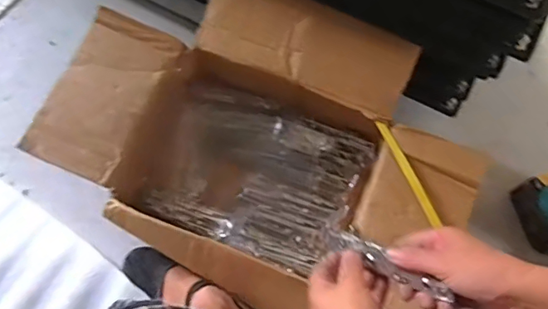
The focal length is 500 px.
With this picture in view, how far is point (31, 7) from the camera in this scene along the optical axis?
1003 millimetres

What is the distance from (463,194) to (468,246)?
12.23 inches

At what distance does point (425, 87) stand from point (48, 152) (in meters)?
0.63

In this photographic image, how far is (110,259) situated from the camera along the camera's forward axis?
0.80m

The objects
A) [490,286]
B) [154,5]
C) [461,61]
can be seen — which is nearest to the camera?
[490,286]

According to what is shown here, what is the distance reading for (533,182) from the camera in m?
0.85

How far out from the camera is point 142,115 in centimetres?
77.8

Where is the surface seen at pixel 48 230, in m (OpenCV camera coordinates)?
(-0.385, 0.129, 0.852)

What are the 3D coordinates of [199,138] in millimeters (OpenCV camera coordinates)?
(-128, -29, 860)

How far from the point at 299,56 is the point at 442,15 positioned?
9.56 inches

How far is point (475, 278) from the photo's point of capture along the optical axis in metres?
0.44

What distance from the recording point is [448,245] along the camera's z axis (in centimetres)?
46.3

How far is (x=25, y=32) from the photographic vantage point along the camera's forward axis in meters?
0.99

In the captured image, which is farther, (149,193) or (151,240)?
(149,193)

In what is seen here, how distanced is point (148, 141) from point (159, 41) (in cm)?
16.7

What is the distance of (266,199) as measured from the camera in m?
0.86

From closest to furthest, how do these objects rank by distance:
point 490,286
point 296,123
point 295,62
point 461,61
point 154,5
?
point 490,286, point 461,61, point 295,62, point 296,123, point 154,5

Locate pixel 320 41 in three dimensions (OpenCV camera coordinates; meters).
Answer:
(0.075, -0.183, 0.802)

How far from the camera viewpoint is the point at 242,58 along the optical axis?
81.4cm

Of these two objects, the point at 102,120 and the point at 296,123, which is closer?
the point at 102,120

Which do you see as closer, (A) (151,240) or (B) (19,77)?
(A) (151,240)

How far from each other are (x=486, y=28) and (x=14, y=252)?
0.80 m

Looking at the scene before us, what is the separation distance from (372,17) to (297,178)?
297 millimetres
